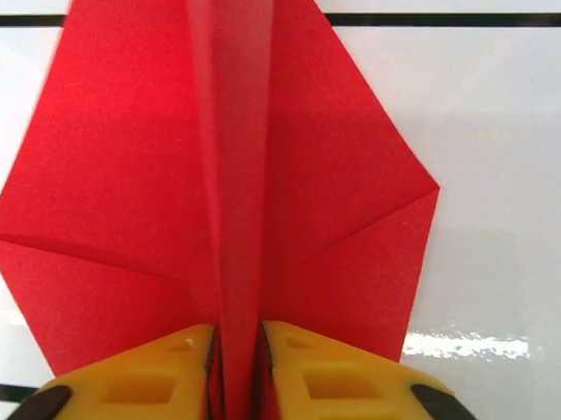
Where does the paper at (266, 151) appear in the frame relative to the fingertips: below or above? Above.
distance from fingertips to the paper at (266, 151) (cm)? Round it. Approximately 4 cm.
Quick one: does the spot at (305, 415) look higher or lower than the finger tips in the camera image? Lower.
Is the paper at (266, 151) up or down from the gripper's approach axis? Up.
